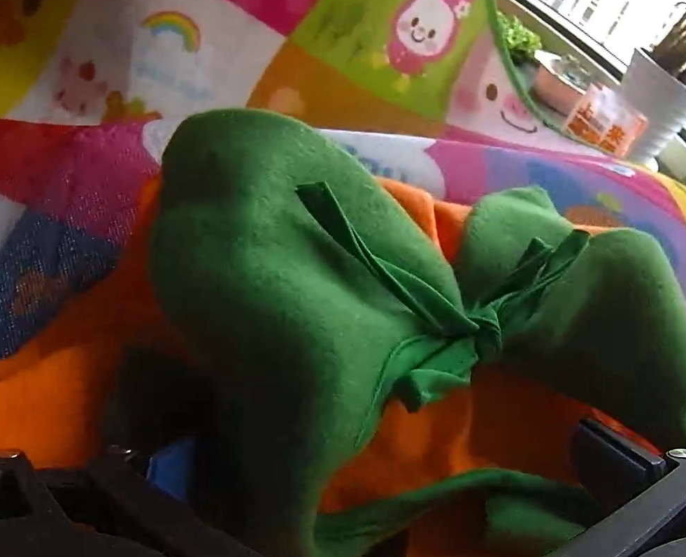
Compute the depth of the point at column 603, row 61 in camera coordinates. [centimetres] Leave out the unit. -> 188.2
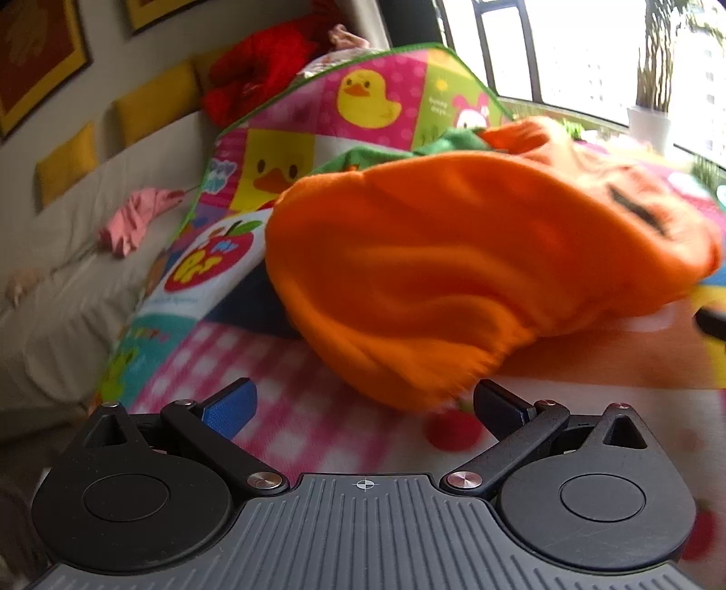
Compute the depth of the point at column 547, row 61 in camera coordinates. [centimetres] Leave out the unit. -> 188.7
